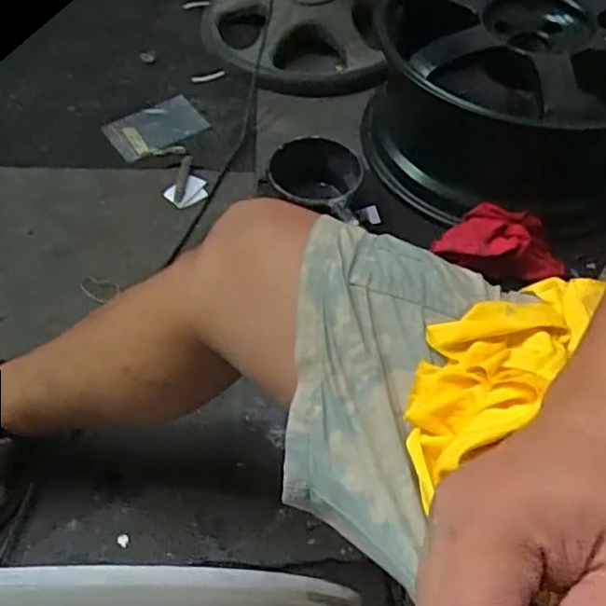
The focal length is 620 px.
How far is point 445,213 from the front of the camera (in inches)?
37.91

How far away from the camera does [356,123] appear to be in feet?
3.621

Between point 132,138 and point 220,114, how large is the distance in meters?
0.156

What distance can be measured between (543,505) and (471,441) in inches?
4.01

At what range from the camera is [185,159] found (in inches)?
38.67

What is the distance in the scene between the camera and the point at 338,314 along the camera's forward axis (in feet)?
1.327

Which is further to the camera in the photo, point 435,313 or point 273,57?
point 273,57

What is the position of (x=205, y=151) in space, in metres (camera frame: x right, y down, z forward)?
(-0.163, -0.254, 1.042)

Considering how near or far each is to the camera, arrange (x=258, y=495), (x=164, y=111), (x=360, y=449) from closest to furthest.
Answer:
(x=360, y=449)
(x=258, y=495)
(x=164, y=111)

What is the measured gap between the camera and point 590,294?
0.390 metres

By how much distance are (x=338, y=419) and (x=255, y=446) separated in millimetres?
368

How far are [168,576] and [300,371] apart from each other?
0.176 m

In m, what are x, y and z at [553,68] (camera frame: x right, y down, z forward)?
(0.337, -0.316, 0.838)

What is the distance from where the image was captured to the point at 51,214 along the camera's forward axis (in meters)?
0.928

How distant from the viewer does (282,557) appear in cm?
65.0

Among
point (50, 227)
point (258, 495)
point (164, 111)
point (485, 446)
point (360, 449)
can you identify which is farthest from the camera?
point (164, 111)

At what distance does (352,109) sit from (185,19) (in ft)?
1.254

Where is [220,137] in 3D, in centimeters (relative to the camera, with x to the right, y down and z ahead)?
(-14.0, -28.1, 105.5)

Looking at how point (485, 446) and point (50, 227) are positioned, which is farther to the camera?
point (50, 227)

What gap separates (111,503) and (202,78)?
77.6 cm

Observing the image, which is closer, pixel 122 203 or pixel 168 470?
pixel 168 470

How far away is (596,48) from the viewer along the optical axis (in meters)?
0.855

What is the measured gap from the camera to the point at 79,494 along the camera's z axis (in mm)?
687
